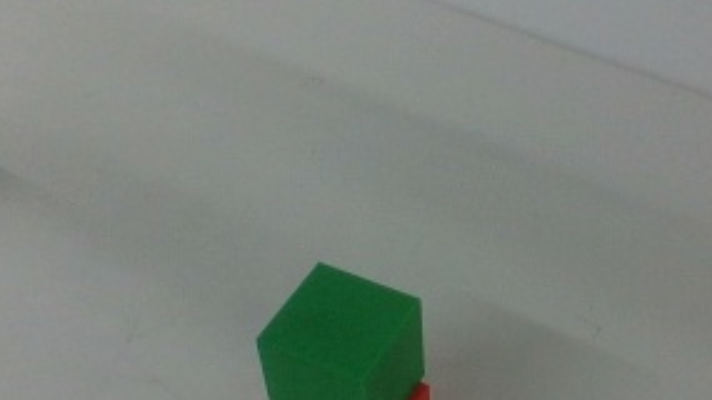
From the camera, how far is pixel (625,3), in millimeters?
708
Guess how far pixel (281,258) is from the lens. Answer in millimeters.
627
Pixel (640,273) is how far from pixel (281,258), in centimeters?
19.7
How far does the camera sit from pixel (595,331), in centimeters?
57.7
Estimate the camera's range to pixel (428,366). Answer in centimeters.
56.7
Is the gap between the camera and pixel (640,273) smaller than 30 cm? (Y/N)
N
